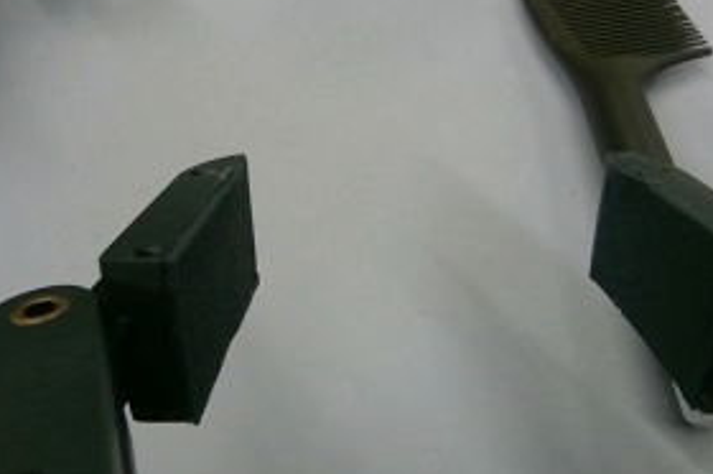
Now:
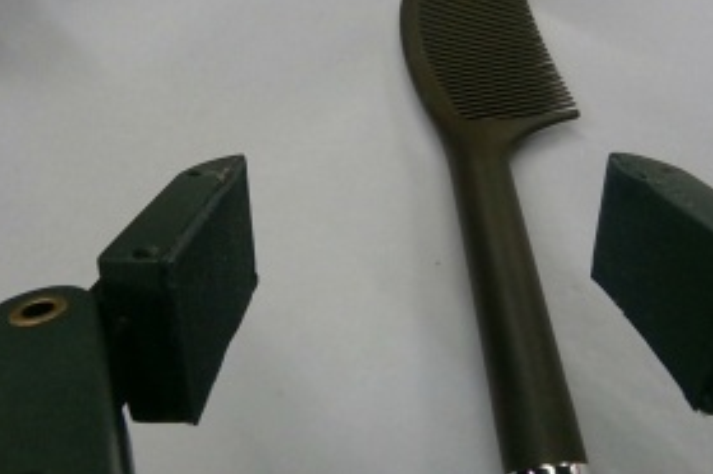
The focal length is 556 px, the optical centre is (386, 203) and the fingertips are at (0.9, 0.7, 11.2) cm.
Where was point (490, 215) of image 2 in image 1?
[634, 142]
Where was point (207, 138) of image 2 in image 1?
[322, 80]
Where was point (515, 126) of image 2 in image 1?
[646, 62]
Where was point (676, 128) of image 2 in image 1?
out of view
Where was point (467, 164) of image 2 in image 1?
[600, 98]
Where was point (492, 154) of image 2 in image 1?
[628, 87]
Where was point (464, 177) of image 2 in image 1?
[599, 110]
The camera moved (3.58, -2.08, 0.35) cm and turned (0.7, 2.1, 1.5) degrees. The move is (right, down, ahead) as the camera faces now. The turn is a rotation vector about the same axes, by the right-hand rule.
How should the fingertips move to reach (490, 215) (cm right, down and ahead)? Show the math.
Same point in image 1: (634, 142)
Lens distortion: small
Corrected for the turn = (634, 142) rotated by (-0.7, -2.1, -1.5) degrees = (608, 144)
Disparity in x = 608 - 490 = 118 px
Pixels from centre = 608 - 386 = 222 px
Depth = (focal length × move right - pixels from centre × move ahead) / disparity = (556 × 3.58 - 222 × 0.35) / 118 = (1990.48 - 77.7) / 118 = 1912.78 / 118 = 16.2 cm
Right of the camera = (x - centre x) × depth / focal length = (490 - 386) × 16.2 / 556 = 3.0 cm
Down from the camera = (y - centre y) × depth / focal length = (215 - 203) × 16.2 / 556 = 0.3 cm
Offset = (right, down, depth) - fingertips = (3.0, 0.3, 16.2) - (0.9, 0.7, 11.2) = (2.1, -0.4, 5.0) cm
Between the fingers? no
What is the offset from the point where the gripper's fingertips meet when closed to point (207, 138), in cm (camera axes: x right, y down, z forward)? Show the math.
Same point in image 1: (322, 80)
Lens distortion: small
Corrected for the turn = (322, 80) rotated by (-0.7, -2.1, -1.5) degrees = (298, 88)
Disparity in x = 298 - 207 = 91 px
Pixels from centre = 298 - 386 = -88 px
Depth = (focal length × move right - pixels from centre × move ahead) / disparity = (556 × 3.58 - (-88) × 0.35) / 91 = (1990.48 - (-30.8)) / 91 = 2021.28 / 91 = 22.2 cm
Right of the camera = (x - centre x) × depth / focal length = (207 - 386) × 22.2 / 556 = -7.1 cm
Down from the camera = (y - centre y) × depth / focal length = (138 - 203) × 22.2 / 556 = -2.6 cm
Offset = (right, down, depth) - fingertips = (-7.1, -2.6, 22.2) - (0.9, 0.7, 11.2) = (-8.0, -3.3, 11.0) cm
Between the fingers? no
